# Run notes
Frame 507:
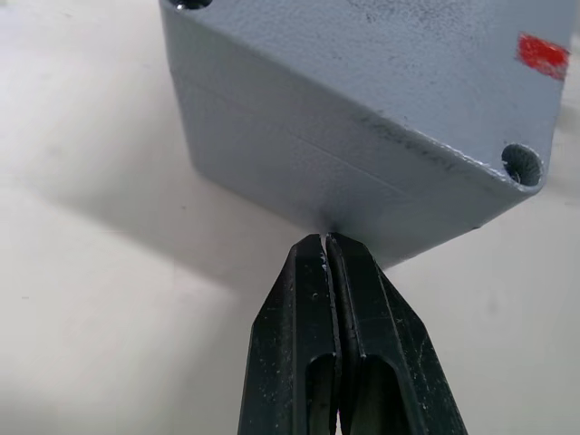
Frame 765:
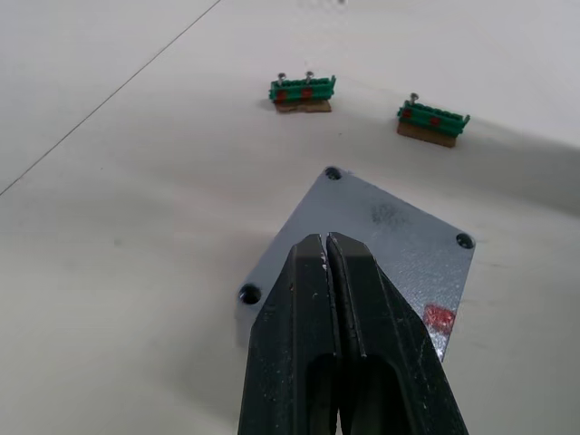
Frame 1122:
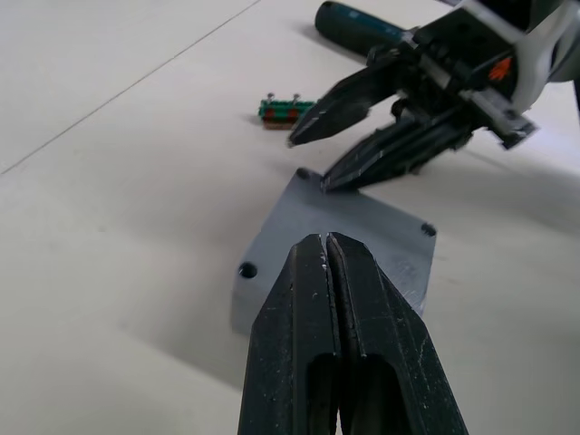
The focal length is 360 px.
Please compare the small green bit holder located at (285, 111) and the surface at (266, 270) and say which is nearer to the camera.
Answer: The surface at (266, 270)
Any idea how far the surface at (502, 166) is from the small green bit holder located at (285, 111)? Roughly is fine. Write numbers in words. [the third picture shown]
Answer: Twenty centimetres
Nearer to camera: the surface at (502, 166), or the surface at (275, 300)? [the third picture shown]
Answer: The surface at (275, 300)
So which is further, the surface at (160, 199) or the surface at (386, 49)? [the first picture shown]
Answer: The surface at (160, 199)
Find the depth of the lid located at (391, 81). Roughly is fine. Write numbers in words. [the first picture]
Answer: Six centimetres
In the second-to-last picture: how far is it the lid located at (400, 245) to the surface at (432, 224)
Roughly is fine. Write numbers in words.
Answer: Two centimetres
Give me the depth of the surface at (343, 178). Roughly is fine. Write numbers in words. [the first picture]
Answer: Seven centimetres
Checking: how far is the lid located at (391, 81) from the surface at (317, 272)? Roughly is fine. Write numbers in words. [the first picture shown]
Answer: Four centimetres
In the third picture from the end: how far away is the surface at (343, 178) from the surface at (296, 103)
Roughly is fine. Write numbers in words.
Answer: Two centimetres
